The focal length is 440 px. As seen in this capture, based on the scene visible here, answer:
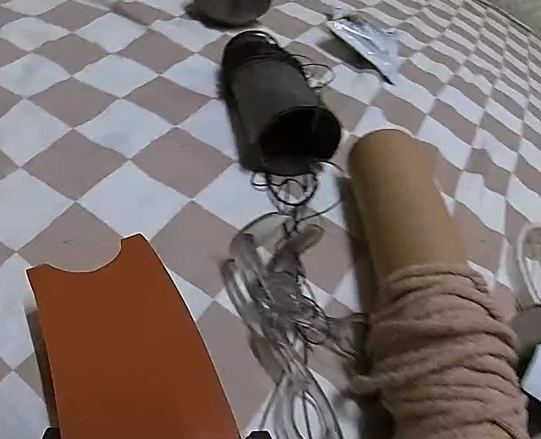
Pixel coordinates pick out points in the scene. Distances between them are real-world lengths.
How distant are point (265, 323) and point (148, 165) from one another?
0.324 feet

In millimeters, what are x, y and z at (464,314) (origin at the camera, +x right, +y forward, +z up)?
(68, 142, -28)

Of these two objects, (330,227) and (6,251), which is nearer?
(6,251)

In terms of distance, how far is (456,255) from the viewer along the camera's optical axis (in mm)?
170

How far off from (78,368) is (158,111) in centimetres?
17.3

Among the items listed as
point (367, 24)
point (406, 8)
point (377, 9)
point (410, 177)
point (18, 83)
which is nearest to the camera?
point (410, 177)

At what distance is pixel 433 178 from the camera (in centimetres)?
20.8

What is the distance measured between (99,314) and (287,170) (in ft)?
0.460

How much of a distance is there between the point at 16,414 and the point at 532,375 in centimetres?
18.7

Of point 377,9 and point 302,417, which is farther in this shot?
point 377,9

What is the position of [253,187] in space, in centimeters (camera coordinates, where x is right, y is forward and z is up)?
(-0.8, 22.5, 1.6)

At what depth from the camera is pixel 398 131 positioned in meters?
0.225

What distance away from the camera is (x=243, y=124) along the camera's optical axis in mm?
237

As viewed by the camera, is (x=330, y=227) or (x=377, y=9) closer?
(x=330, y=227)

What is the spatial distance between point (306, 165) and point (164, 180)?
7.7 centimetres

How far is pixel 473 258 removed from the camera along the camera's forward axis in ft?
0.757

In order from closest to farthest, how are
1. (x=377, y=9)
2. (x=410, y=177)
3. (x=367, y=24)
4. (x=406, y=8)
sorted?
(x=410, y=177) → (x=367, y=24) → (x=377, y=9) → (x=406, y=8)

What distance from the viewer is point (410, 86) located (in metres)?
0.337

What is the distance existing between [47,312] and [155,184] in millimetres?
101

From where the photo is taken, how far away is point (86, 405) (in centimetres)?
9.7

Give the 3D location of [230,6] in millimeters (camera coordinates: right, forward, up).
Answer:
(-20, 305, 159)

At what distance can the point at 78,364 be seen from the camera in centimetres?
10.6

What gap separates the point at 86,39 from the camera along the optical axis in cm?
27.3
